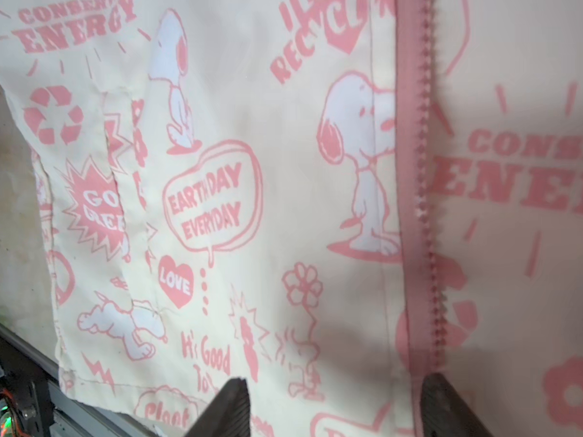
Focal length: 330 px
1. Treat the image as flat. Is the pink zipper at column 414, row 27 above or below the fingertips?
above
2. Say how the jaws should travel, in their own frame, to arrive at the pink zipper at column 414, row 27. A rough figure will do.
2 centimetres right / 9 centimetres up / 4 centimetres forward
